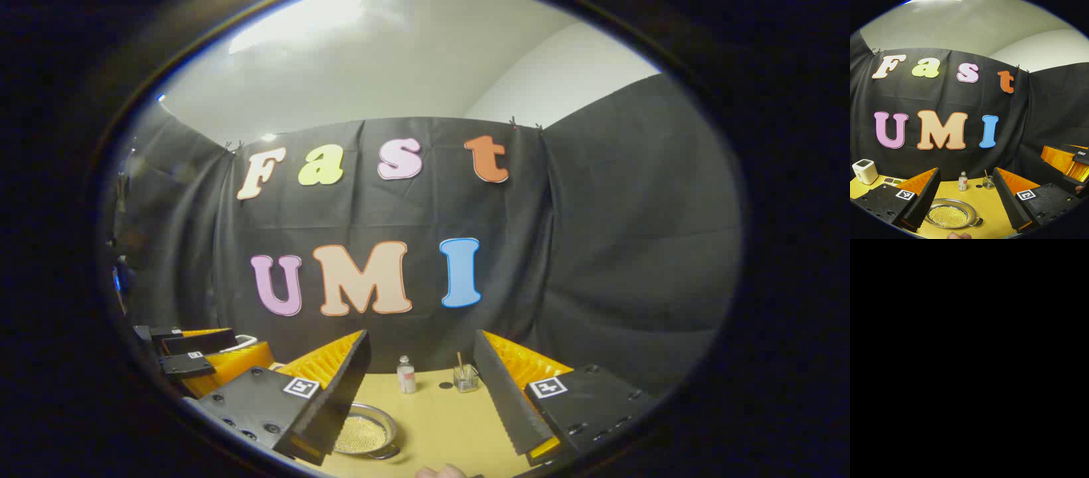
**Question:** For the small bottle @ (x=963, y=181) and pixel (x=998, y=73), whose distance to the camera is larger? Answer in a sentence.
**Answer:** Pixel (x=998, y=73) is the more distant one.

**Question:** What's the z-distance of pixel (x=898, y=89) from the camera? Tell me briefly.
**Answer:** About 65.3 centimetres.

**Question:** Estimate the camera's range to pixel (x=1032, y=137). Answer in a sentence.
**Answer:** It's about 81.6 centimetres away.

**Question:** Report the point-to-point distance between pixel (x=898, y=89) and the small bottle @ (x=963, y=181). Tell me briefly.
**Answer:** Best guess: 87.3 centimetres.

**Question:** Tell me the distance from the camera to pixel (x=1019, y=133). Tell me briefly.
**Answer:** Close to 93.0 centimetres.

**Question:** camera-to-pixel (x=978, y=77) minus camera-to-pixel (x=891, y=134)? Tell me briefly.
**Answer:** 22.3 centimetres more distance.

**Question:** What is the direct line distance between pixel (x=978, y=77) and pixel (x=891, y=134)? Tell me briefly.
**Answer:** About 86.4 centimetres, straight-line.

